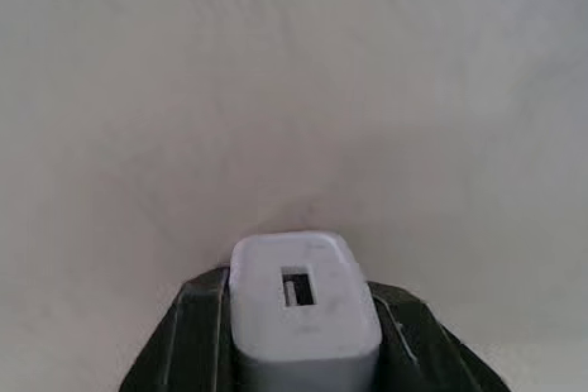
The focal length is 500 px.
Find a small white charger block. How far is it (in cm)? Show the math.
Pixel: (306, 331)
Endpoints: (240, 358), (378, 350)
Apparent size = √((378 - 240)² + (358 - 350)²) = 138 px
True size ≈ 2.0 cm
Depth = focal length · true size / apparent size = 500 · 2.0 / 138 = 7.2 cm
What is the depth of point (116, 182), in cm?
9.7
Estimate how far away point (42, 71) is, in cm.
8.7
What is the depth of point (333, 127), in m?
0.095
